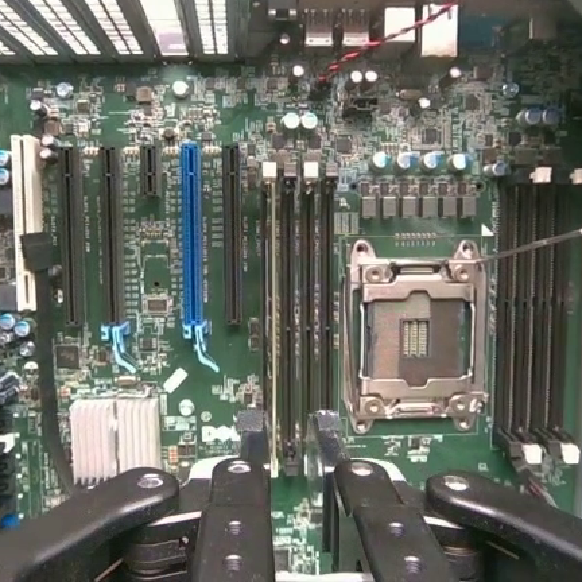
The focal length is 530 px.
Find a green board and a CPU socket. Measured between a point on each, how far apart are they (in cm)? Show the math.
Green board: at (237, 104), depth ≈ 27.4 cm
CPU socket: at (414, 333), depth ≈ 28.2 cm
Gap across the image ≈ 15.2 cm
Depth gap = 28.2 - 27.4 = 0.8 cm
Distance = √(gap across the image² + depth gap²) = √(15.2² + 0.8²) = 15.2 cm
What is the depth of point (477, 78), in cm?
27.6
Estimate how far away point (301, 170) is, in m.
0.275
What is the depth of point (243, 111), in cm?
27.4
